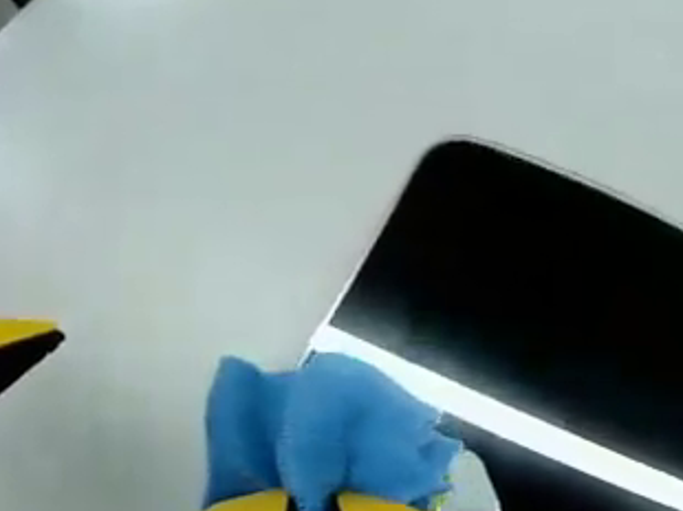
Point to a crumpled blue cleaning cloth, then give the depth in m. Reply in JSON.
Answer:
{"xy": [320, 437], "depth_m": 0.105}

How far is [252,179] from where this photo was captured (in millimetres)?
192

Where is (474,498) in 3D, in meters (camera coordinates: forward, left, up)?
(0.111, -0.038, -0.065)

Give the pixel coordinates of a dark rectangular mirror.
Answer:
(640,386)

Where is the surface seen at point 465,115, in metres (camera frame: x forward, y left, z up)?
(0.187, -0.054, 0.059)

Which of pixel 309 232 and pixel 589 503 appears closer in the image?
pixel 589 503

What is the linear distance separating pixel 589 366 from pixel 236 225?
0.139 m

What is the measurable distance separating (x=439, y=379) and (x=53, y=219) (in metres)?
0.203

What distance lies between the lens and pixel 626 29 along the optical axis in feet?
0.654

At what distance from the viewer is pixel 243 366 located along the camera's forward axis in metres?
0.121

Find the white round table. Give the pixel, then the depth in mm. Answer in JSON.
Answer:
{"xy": [223, 78], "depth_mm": 230}

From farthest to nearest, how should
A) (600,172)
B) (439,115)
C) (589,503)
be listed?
(439,115) > (600,172) > (589,503)

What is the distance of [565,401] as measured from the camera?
125 millimetres

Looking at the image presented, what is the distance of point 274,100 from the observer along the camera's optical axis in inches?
8.38

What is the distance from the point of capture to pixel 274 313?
16.1 centimetres

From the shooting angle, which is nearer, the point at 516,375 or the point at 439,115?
the point at 516,375

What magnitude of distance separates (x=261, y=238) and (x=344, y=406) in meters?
0.085

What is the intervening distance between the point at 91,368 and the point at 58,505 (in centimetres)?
6.0

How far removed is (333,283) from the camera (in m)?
0.162

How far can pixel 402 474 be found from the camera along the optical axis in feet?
0.350
